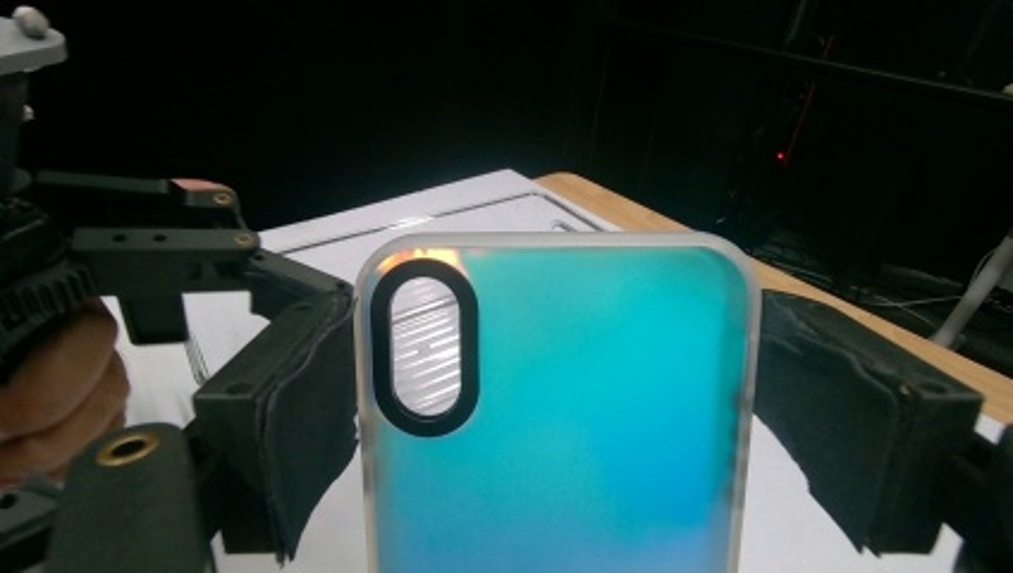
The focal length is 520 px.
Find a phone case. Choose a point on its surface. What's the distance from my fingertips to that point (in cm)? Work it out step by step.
Where the fingertips would meet: pixel (546, 316), depth ≈ 11.2 cm
Phone case: pixel (557, 344), depth ≈ 7.9 cm
Forward = object depth - fingertip depth = 7.9 - 11.2 = -3.3 cm
Right of the fingertips ≈ -0.1 cm
Down from the fingertips ≈ 0.2 cm
Distance = √(forward² + right² + down²) = √((-3.3)² + (-0.1)² + 0.2²) = 3.3 cm
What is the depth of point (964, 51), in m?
1.14
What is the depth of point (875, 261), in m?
1.63
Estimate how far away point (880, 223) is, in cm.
155.9
